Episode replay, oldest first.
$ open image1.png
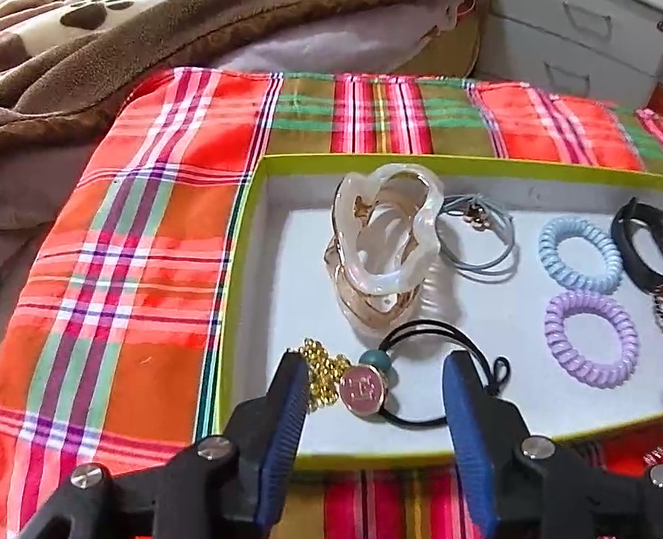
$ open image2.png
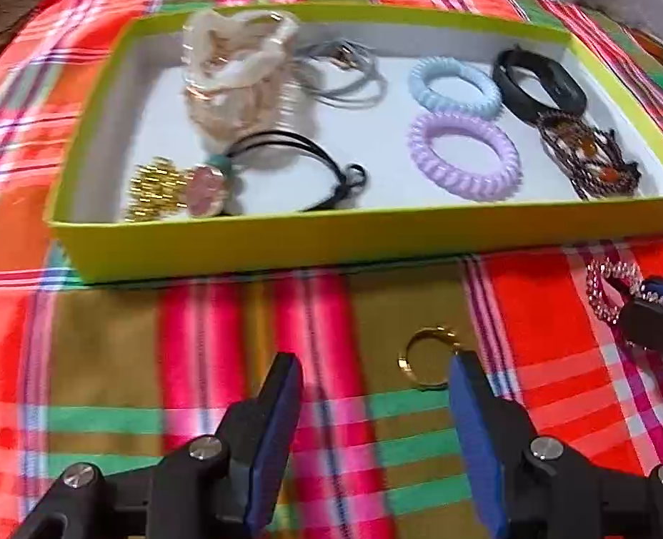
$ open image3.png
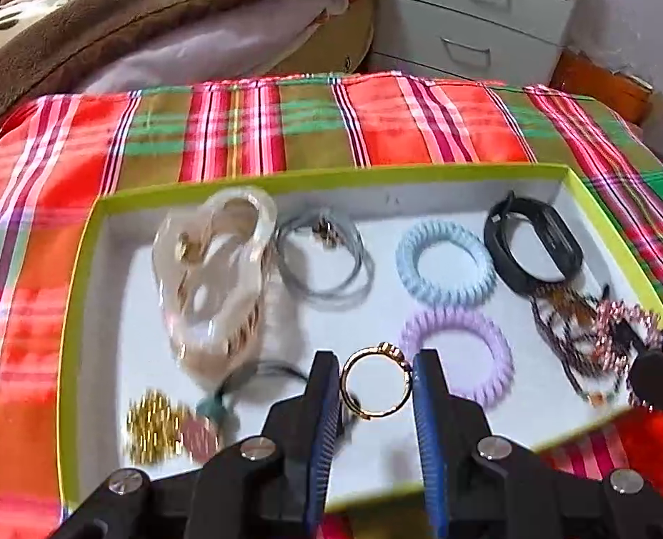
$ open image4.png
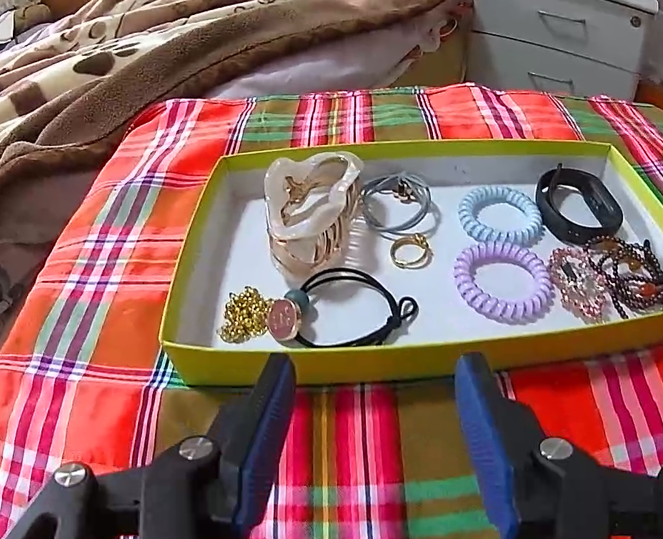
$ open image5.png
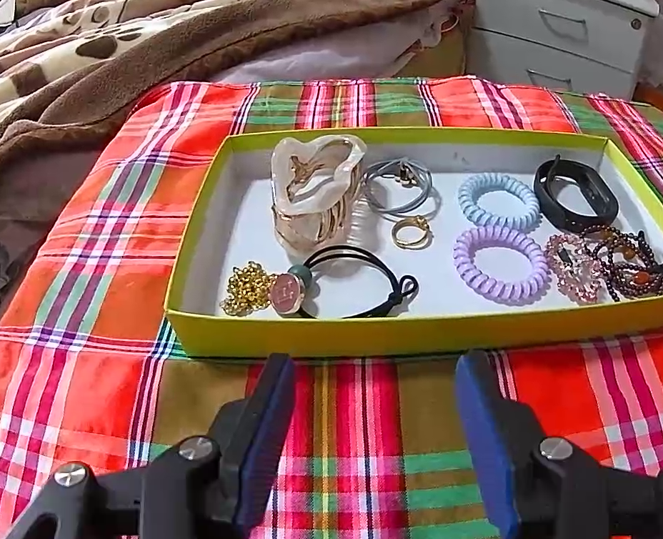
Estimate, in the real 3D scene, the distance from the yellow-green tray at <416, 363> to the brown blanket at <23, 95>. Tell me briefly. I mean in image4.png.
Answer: Straight line: 81.3 cm.
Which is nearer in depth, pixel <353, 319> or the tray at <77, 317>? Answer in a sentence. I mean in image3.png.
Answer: The tray at <77, 317> is closer.
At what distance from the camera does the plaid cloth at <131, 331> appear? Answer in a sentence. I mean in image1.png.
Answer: I'd estimate 19.1 cm.
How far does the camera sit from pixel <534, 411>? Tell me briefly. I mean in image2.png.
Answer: About 13.3 cm.
